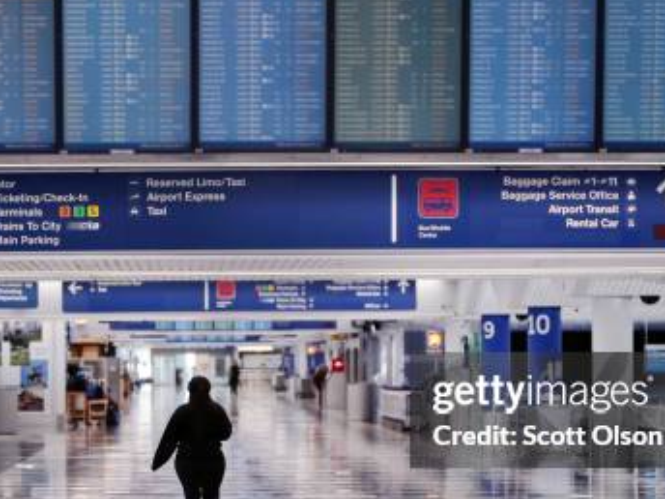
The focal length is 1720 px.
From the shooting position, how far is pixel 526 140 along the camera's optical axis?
810 cm

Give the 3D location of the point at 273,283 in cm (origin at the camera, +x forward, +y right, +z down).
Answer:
(3285, -113, 65)

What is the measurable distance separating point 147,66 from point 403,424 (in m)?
35.1

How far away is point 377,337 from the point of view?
2080 inches

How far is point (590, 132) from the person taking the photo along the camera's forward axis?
8.07 meters

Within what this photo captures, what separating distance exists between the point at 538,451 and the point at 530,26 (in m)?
23.4

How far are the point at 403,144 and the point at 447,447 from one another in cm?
2520

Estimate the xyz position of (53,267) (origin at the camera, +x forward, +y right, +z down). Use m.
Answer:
(25.84, -4.21, 0.28)

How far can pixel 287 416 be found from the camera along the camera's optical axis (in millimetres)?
56804

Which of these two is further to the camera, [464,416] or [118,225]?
[464,416]

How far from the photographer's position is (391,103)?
7944 millimetres

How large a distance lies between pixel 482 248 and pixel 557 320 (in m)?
23.0

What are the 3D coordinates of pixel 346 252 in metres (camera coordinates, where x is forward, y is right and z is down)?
(15.13, 0.13, 0.03)

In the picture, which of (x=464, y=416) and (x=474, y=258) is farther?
(x=464, y=416)

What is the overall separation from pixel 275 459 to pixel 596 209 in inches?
677

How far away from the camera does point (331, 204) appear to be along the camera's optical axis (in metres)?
14.8

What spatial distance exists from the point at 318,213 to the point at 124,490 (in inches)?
388

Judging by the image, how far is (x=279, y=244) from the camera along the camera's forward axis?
14.4 metres

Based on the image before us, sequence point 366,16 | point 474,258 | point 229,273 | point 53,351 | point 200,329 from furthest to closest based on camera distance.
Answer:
point 200,329
point 53,351
point 229,273
point 474,258
point 366,16

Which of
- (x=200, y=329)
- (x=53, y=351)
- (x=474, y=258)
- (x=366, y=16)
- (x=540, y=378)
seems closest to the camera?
(x=366, y=16)

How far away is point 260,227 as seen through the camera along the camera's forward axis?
14.2 meters

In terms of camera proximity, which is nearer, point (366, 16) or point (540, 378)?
point (366, 16)

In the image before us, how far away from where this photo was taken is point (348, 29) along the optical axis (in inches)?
308
